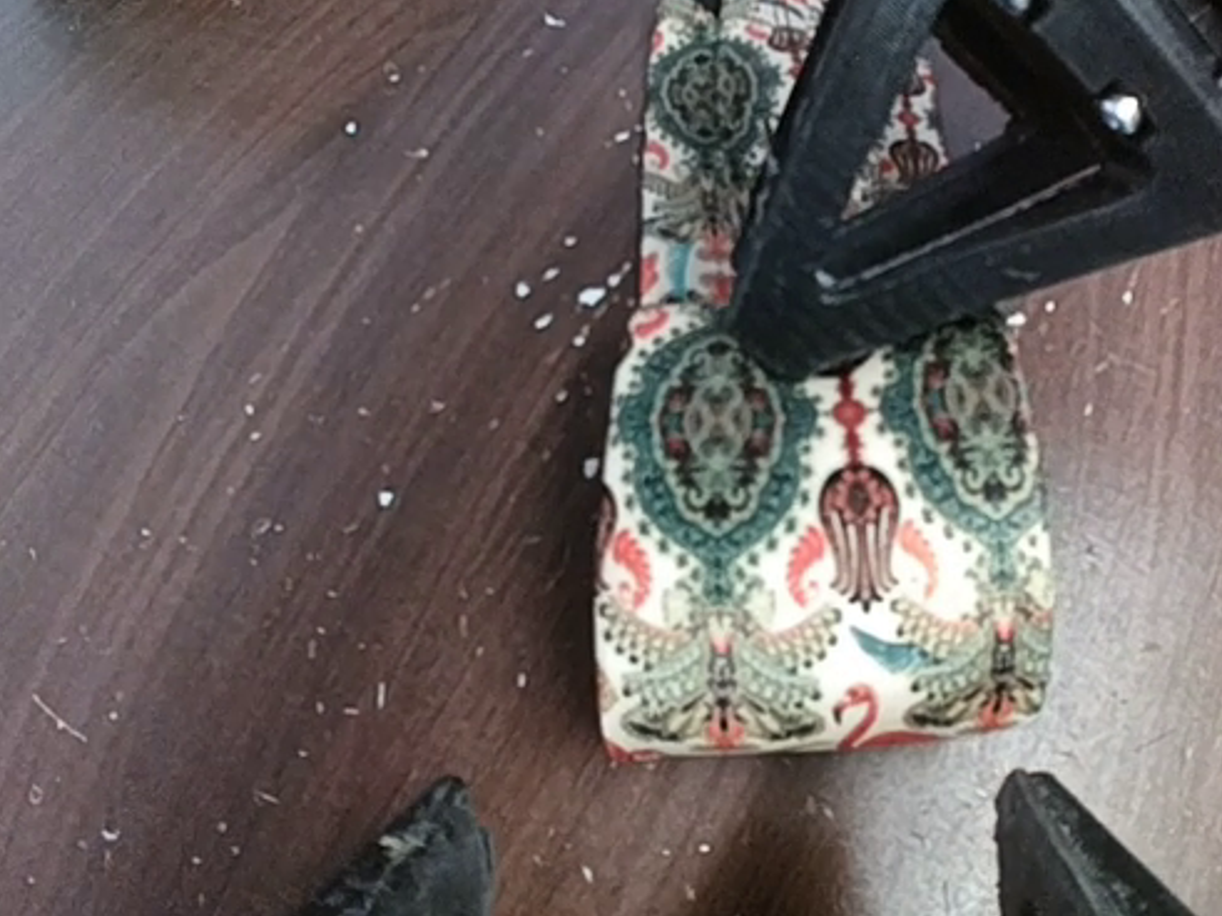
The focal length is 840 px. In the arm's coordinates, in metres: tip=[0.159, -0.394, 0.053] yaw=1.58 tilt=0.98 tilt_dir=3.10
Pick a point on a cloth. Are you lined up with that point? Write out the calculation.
Cloth: at (827, 561)
Going straight down, the gripper lands at: (726, 827)
Error right in the image: about 0.012 m
Error up in the image: about 0.034 m
Image right, in the arm's axes = (cos(yaw), sin(yaw)) = (cos(1.58), sin(1.58)) = (-0.009, 1.000)
Image up, in the arm's axes = (-sin(yaw), cos(yaw)) = (-1.000, -0.009)
Move = error right * image right + error up * image up = 0.012 * (-0.009, 1.000) + 0.034 * (-1.000, -0.009) = (-0.034, 0.012) m
Target = tip + move = (0.159, -0.394) + (-0.034, 0.012) = (0.125, -0.382) m
Distance to move = sqrt((-0.034)^2 + 0.012^2) = 0.036 m
Lined up (within 0.02 m)? 0.036 >= 0.02, so no
